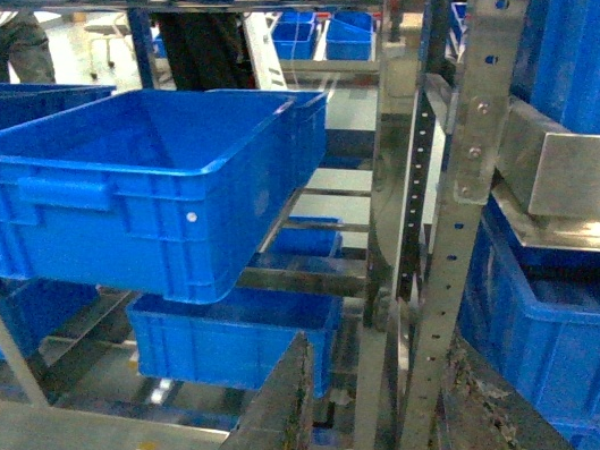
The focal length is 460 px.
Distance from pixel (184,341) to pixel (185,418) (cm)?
15.3

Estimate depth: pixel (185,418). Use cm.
89.3

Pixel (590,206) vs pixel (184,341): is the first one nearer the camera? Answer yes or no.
yes

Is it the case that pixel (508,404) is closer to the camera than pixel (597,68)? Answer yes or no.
yes

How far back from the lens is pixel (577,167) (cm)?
36.9

